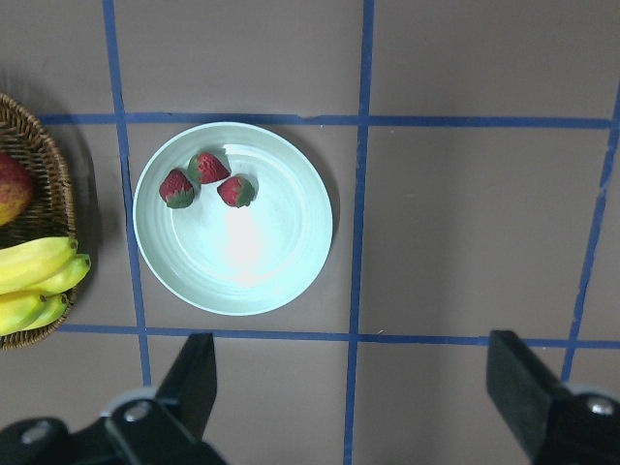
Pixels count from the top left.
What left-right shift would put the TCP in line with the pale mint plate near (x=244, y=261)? Left 0.095 meters.
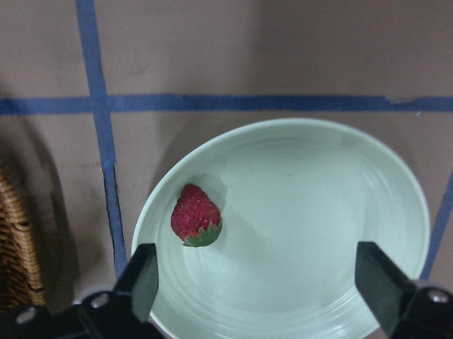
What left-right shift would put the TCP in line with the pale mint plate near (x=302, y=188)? Right 0.034 meters.
